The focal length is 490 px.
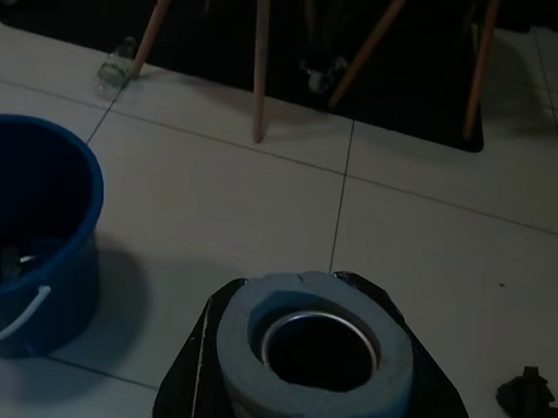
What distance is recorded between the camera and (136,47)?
1.251 m

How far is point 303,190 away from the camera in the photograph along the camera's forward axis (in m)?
1.094

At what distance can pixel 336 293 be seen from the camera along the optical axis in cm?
7.2

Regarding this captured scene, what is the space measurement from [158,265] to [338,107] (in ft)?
2.107

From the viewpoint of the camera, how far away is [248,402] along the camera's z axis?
6.0cm

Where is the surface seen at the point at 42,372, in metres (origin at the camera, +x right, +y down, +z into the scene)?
(-0.389, 0.270, 0.785)

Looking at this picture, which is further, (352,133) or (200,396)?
(352,133)

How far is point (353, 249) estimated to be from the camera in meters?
1.023

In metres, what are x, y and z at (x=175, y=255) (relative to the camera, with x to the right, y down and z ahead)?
(-0.201, 0.091, 0.936)

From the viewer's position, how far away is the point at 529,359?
3.144 ft

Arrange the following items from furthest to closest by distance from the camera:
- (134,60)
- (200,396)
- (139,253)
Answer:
(134,60), (139,253), (200,396)

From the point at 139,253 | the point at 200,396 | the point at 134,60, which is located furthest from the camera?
the point at 134,60

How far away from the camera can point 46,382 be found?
77.7 cm

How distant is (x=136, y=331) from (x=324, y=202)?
48.0cm

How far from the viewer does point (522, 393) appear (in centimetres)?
87.3

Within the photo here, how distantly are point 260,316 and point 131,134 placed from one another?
3.599 feet

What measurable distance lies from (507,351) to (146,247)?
718 millimetres

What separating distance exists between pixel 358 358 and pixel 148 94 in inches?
47.16

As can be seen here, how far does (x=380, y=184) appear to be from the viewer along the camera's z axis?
1148mm

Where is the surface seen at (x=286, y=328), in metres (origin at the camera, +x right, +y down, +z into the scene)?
(0.001, 0.017, 0.069)

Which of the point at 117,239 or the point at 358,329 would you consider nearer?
the point at 358,329

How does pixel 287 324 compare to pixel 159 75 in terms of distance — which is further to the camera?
pixel 159 75
